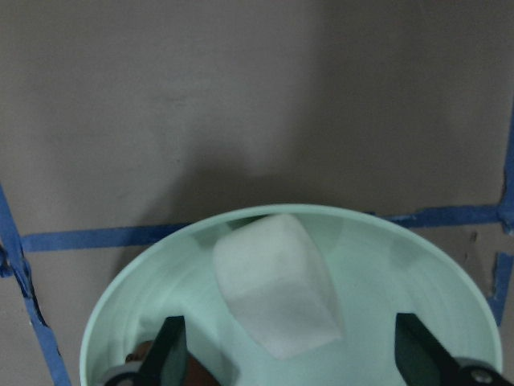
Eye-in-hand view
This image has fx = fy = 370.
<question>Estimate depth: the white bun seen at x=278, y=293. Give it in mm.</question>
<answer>150 millimetres</answer>
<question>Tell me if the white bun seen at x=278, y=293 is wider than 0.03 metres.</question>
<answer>yes</answer>
